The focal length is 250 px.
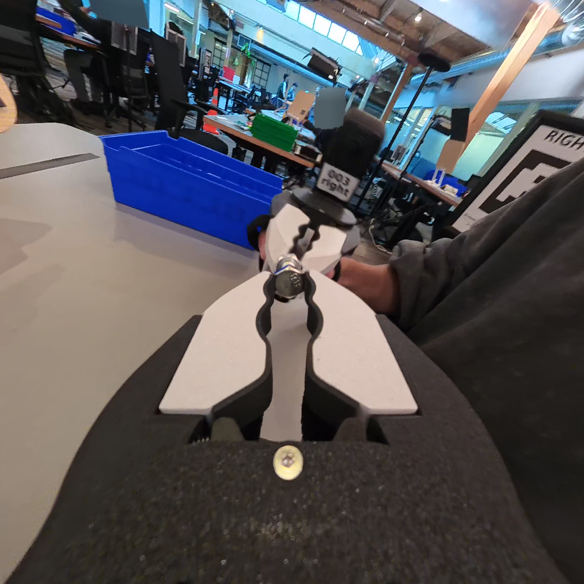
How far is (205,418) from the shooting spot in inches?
2.42

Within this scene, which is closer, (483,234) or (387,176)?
(483,234)

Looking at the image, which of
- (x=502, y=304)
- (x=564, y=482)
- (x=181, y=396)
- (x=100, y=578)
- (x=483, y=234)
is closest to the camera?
(x=100, y=578)

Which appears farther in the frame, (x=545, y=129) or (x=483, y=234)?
(x=545, y=129)

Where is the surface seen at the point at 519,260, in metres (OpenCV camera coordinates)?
(0.284, -0.039, 0.307)

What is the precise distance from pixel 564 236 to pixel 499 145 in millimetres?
5895

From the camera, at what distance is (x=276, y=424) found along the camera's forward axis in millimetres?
242

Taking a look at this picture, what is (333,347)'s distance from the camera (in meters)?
0.080

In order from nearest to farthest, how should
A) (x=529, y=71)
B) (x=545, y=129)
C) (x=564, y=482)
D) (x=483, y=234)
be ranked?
(x=564, y=482)
(x=483, y=234)
(x=545, y=129)
(x=529, y=71)

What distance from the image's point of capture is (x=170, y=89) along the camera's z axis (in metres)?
1.785

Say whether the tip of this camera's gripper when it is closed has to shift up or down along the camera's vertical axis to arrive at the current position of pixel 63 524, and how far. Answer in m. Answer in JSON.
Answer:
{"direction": "down", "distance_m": 0.052}

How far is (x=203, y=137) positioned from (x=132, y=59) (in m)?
1.466

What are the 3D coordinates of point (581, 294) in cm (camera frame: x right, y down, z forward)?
(27.9, 0.2, 23.7)

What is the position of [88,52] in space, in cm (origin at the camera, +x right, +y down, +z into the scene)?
(-216.0, -253.7, 259.9)

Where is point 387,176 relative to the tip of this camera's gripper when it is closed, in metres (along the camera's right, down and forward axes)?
(1.290, -1.556, 3.180)

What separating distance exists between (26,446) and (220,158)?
1.892 feet

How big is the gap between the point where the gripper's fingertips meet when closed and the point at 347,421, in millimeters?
94

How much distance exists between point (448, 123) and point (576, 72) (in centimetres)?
291.3

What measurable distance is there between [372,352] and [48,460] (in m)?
0.232

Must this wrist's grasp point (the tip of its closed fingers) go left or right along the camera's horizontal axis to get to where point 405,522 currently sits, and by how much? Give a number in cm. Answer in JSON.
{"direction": "right", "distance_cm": 2.0}

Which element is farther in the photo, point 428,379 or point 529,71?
point 529,71

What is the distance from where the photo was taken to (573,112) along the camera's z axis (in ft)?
10.890

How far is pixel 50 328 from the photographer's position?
9.26 inches

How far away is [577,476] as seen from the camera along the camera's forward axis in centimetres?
19.2

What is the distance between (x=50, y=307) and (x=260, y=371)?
29.7 centimetres

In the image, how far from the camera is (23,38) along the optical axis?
1923 mm

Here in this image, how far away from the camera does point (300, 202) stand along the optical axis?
0.241 metres
